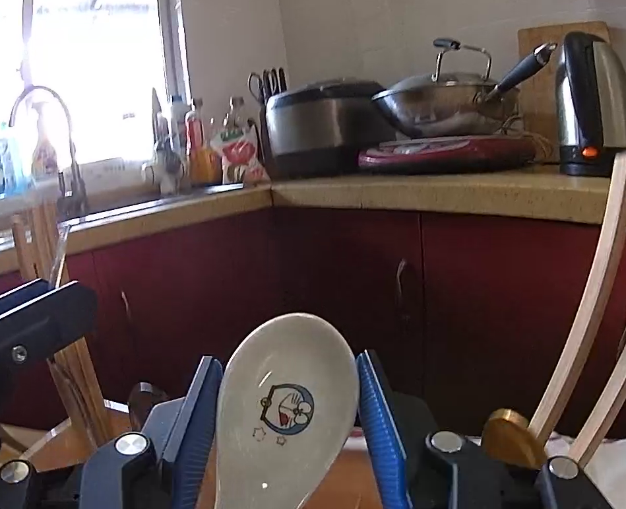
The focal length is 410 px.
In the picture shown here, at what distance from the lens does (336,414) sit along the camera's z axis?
0.104m

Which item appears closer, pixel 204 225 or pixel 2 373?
pixel 2 373

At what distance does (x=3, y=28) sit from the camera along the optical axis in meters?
0.880

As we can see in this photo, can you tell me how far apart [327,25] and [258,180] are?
73.2cm

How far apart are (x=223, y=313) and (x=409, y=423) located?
72.1cm

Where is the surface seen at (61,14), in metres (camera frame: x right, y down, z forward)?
(-0.847, -0.845, 1.010)

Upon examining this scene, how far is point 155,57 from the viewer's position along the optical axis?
127.3 cm

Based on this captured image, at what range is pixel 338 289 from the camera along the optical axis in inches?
29.55

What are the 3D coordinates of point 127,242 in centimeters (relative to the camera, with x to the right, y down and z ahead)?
(-31.1, -2.2, 63.1)

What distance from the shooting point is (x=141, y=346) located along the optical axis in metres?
0.660

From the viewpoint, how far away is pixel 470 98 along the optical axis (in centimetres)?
67.1

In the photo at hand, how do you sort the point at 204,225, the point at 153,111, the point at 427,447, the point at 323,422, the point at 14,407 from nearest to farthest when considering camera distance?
the point at 427,447, the point at 323,422, the point at 14,407, the point at 204,225, the point at 153,111

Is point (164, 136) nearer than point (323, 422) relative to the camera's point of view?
No

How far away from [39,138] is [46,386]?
31.89 inches

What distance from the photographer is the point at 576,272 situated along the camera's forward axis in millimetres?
407

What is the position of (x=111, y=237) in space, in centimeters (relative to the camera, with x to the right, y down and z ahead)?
(-33.0, -3.0, 60.4)

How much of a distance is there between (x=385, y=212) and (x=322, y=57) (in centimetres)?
100.6

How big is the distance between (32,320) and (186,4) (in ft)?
4.882

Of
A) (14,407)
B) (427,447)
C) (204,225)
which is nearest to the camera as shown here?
(427,447)

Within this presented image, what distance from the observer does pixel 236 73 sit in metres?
1.377

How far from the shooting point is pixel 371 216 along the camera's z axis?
648 millimetres

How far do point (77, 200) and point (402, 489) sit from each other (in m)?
1.095
